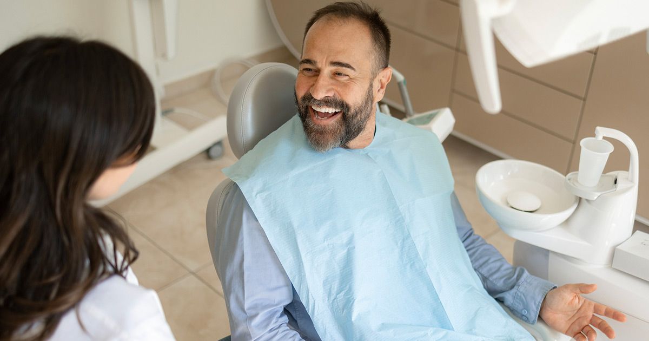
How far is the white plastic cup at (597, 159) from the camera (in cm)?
151.7
